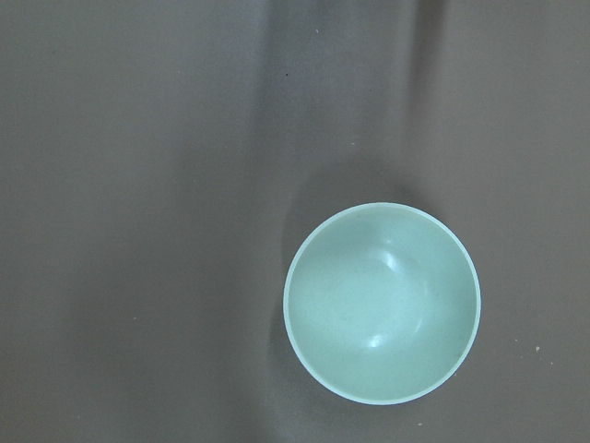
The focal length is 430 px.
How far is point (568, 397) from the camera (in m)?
0.35
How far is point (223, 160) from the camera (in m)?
0.34
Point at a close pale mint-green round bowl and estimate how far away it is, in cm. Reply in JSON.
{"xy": [382, 302], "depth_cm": 34.0}
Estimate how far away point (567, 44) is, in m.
0.36
